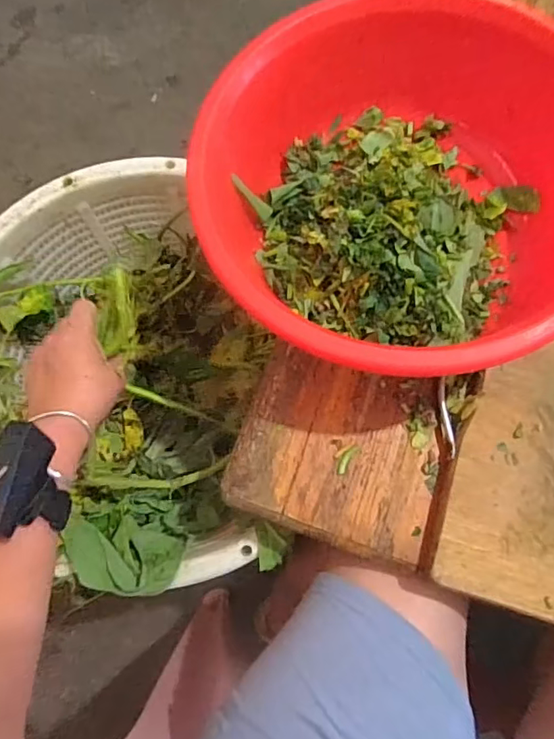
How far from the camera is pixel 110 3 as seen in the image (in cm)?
115.1

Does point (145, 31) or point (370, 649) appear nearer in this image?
point (370, 649)

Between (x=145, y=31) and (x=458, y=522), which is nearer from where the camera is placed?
(x=458, y=522)

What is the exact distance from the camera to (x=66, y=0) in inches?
45.56

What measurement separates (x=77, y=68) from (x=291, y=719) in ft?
4.02

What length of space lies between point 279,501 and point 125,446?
239 mm

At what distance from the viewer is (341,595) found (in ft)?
1.36

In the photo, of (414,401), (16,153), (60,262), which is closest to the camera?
(414,401)

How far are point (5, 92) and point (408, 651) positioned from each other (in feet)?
4.11

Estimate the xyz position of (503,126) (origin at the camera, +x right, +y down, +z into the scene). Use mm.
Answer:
(194, -209, 440)

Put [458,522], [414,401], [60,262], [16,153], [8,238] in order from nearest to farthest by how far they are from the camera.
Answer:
1. [458,522]
2. [414,401]
3. [8,238]
4. [60,262]
5. [16,153]

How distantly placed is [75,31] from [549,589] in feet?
4.35

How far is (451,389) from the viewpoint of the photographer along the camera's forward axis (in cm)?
41.9

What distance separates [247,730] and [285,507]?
157 millimetres

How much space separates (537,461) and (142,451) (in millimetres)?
378

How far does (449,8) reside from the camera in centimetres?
39.5

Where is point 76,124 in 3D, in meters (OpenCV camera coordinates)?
(-0.409, -0.502, 1.080)

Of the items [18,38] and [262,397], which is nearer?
[262,397]

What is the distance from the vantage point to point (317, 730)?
368 mm

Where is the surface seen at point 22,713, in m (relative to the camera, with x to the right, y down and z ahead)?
(-0.149, 0.201, 0.318)

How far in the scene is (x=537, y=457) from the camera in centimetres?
39.4

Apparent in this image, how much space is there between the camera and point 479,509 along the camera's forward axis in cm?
38.5

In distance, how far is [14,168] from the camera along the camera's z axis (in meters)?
1.06
